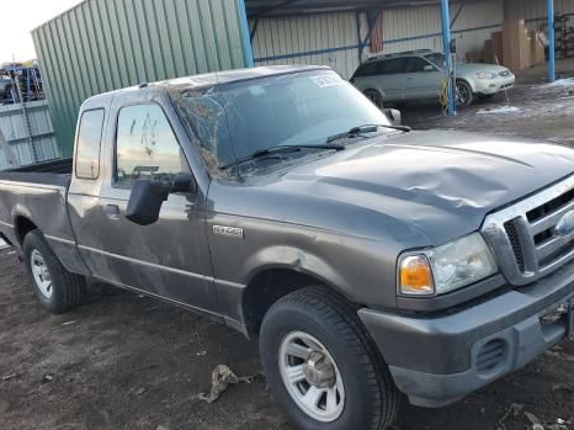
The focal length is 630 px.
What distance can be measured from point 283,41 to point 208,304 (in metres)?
23.4

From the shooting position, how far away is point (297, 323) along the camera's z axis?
3.02 m

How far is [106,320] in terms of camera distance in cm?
571

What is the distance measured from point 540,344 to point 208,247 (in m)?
1.85

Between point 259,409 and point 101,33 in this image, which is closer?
point 259,409

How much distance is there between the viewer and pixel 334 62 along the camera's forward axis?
91.4 feet

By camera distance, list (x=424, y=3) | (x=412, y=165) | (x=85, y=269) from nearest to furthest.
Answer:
(x=412, y=165), (x=85, y=269), (x=424, y=3)

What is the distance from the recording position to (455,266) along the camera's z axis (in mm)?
2595

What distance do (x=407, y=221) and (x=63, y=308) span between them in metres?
4.30

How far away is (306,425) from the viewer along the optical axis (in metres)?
3.22

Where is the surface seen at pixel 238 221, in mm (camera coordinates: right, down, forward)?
(-255, 34, 3336)

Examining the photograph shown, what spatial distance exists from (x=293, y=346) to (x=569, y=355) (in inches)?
69.4

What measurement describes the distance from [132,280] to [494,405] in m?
2.61

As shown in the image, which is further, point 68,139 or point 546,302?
point 68,139

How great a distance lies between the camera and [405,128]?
14.3 feet

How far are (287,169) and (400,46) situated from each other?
28.6m

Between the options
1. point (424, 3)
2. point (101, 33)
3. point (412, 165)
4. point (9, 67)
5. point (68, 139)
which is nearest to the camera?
point (412, 165)

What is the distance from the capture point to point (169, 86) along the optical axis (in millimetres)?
4061

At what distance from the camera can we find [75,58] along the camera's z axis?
1597 cm

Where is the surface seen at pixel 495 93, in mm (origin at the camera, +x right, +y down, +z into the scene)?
(6411, -3745, 19077)

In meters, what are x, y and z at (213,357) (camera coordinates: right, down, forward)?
(-0.53, 1.03, 4.53)

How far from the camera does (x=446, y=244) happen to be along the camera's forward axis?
2.59m
